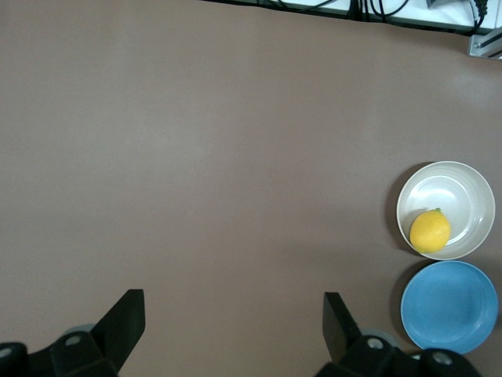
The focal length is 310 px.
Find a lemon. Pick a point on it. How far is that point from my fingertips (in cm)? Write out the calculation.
Where the fingertips would meet: pixel (234, 307), depth ≈ 16.4 cm
Lemon: pixel (429, 233), depth ≈ 56.6 cm
Forward = object depth - fingertip depth = 56.6 - 16.4 = 40.2 cm
Right of the fingertips ≈ 34.0 cm
Down from the fingertips ≈ 1.6 cm
Total distance = sqrt(forward^2 + right^2 + down^2) = sqrt(40.2^2 + 34.0^2 + 1.6^2) = 52.7 cm
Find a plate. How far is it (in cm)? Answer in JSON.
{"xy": [450, 301], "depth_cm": 62.2}
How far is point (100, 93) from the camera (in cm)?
59.8
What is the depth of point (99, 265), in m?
0.615
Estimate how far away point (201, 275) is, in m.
0.619
